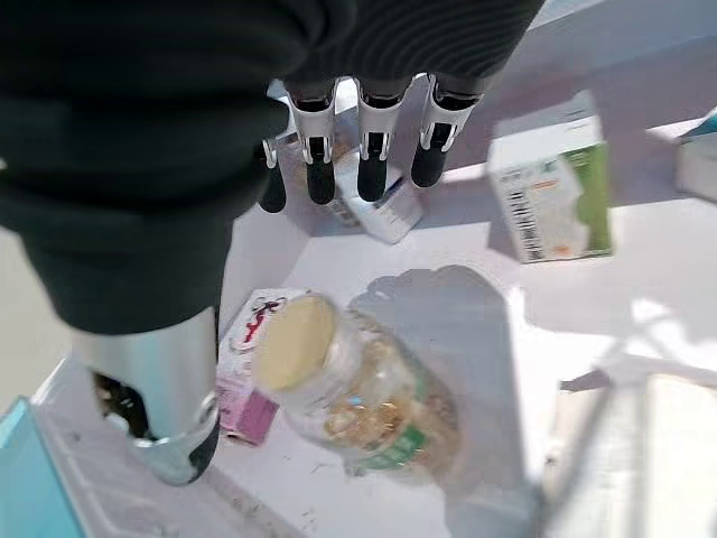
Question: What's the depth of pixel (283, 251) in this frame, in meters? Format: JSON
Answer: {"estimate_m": 0.323}

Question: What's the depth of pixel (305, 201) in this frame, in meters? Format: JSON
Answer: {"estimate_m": 0.336}

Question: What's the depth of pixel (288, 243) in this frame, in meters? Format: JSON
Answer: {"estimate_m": 0.326}

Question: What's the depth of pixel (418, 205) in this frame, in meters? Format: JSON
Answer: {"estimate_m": 0.267}

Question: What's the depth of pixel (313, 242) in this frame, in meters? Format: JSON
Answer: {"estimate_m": 0.331}

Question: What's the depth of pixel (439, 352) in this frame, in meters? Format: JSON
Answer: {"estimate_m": 0.196}

